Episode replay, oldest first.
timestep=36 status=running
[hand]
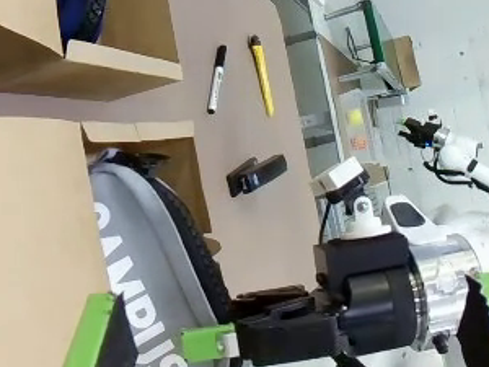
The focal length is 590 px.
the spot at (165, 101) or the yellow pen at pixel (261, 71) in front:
the spot at (165, 101)
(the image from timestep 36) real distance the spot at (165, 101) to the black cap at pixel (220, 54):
8.2 in
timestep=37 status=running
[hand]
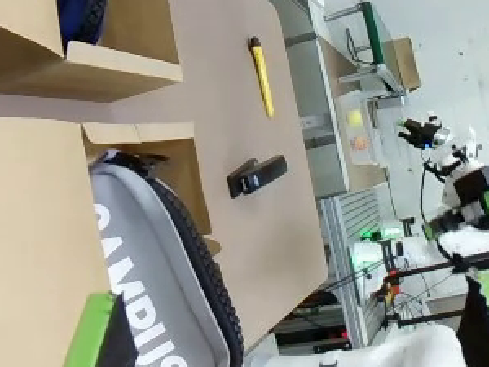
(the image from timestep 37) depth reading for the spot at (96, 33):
16.9 in
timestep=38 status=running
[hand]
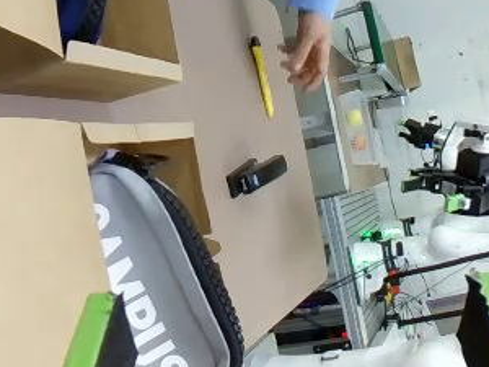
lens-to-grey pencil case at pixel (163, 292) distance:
15.8 in
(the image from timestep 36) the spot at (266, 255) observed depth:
36.3 in
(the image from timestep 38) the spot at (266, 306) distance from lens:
34.9 in
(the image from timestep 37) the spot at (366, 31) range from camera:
94.9 in
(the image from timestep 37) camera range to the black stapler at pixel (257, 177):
33.7 in
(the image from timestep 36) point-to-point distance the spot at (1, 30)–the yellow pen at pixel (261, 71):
26.8 in
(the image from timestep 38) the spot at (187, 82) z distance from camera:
30.0 in
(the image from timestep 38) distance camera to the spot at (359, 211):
98.4 in
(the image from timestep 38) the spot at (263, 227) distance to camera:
36.4 in
